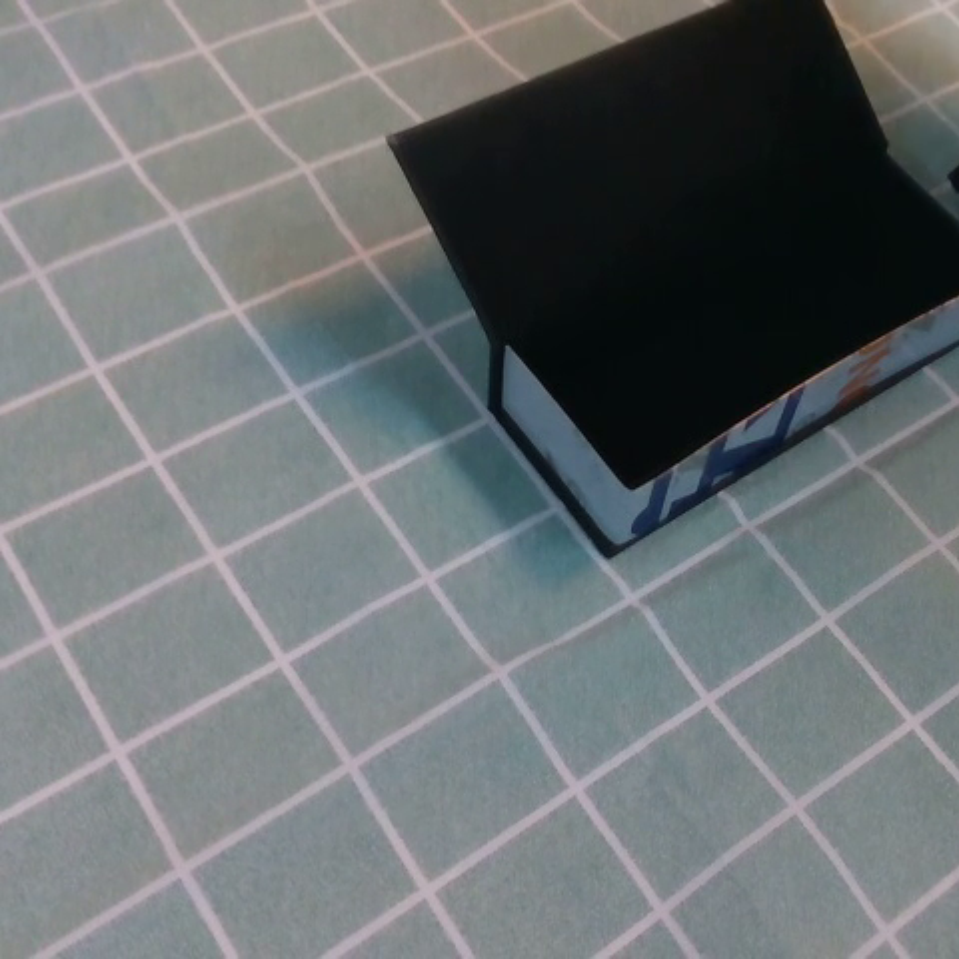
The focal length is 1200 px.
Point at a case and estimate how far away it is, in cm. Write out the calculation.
Position in the image: (700, 262)
Endpoints: (578, 63), (807, 436)
Apparent size = √((807 - 578)² + (436 - 63)²) = 438 px
Actual size ≈ 13.0 cm
Distance = focal length · actual size / apparent size = 1200 · 13.0 / 438 = 35.6 cm
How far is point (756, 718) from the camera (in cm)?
33.5
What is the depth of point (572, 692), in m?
0.333
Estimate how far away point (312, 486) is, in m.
0.356
